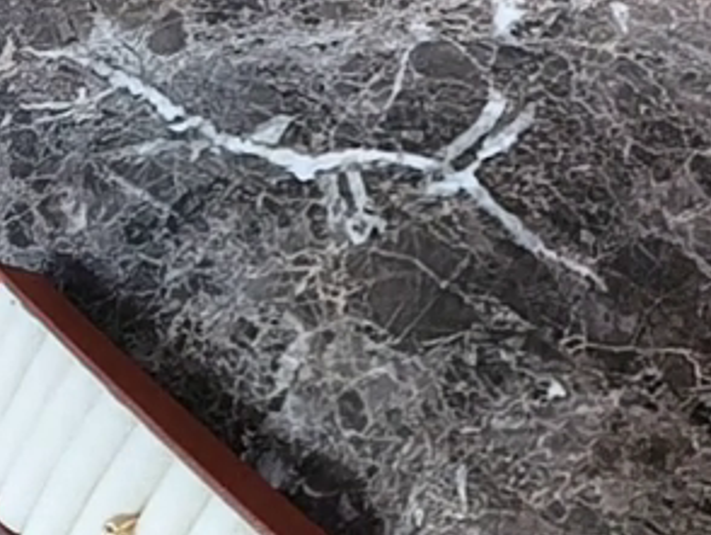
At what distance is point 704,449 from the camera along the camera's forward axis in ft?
0.557

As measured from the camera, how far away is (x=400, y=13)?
0.227m

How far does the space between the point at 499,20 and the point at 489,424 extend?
105mm

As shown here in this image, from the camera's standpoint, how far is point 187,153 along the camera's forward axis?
24.8 cm

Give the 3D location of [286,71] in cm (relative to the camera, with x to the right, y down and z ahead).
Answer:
(-2.0, -5.8, 23.9)

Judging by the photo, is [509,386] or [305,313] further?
[305,313]

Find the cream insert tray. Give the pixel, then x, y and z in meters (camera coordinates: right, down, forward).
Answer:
(13, 415), at (-0.101, 0.044, 0.229)

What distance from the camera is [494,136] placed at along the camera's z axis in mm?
207

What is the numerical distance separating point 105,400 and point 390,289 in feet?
0.269

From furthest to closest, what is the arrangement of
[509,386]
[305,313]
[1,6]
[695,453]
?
[1,6]
[305,313]
[509,386]
[695,453]

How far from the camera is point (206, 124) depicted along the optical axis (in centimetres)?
24.7

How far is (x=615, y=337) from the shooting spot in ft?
0.604

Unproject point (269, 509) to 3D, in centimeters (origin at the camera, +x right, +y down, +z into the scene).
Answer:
(-2.1, 5.9, 19.5)

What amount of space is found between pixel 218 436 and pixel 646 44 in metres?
0.153

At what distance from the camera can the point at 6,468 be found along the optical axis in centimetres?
22.5

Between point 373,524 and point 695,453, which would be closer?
point 695,453

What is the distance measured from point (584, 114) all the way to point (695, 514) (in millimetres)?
98

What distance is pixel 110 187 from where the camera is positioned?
0.850 feet
